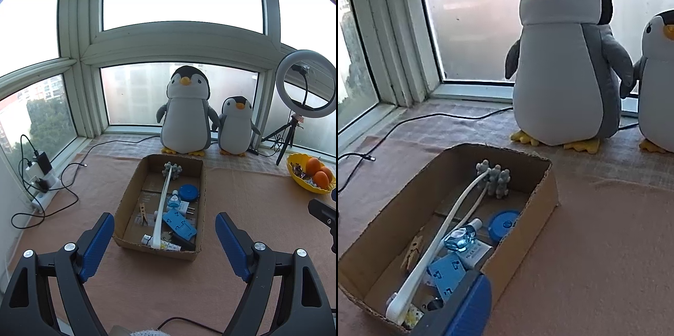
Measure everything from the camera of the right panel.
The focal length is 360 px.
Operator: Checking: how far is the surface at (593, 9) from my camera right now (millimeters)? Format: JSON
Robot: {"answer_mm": 455}
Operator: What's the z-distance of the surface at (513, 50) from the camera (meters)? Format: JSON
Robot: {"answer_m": 0.575}
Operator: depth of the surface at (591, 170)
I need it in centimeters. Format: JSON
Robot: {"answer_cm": 50.3}
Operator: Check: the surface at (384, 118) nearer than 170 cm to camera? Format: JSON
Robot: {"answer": true}
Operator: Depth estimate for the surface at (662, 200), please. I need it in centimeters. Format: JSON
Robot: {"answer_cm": 42.1}
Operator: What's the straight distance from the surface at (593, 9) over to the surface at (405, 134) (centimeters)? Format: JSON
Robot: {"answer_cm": 44.7}
